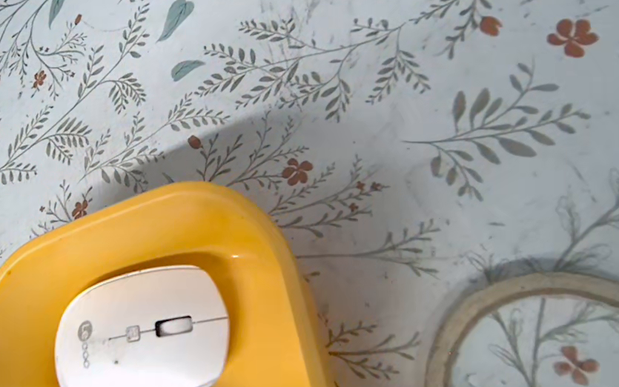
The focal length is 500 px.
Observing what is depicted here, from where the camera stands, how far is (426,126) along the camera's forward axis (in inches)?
9.83

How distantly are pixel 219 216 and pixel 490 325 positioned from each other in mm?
113

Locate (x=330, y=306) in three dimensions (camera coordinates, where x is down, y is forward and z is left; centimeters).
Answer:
(4.7, 23.8, -0.7)

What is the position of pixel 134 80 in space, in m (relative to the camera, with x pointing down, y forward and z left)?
(-0.069, 0.305, 0.114)

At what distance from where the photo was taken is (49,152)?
0.309 metres

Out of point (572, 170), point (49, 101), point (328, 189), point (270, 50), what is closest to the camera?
point (572, 170)

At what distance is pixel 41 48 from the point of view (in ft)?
1.111

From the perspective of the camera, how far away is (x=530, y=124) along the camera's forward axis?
0.783 ft

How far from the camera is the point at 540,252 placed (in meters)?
0.225

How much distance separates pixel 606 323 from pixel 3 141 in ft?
1.155

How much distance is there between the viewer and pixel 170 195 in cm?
19.8

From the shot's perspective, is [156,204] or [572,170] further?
[572,170]

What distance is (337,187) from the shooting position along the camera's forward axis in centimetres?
25.2

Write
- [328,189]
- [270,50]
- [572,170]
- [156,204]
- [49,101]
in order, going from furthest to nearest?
[49,101] > [270,50] > [328,189] > [572,170] > [156,204]

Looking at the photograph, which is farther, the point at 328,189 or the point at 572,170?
the point at 328,189

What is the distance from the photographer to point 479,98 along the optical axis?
247mm

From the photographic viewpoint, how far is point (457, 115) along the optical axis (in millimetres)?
247

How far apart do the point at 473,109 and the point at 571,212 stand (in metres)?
0.054

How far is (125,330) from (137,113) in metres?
0.131

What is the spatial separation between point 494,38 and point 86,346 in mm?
233

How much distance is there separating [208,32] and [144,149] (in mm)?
78

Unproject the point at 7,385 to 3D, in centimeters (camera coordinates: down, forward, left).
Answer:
(8.7, 21.7, 14.4)

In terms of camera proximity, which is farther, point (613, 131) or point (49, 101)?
point (49, 101)
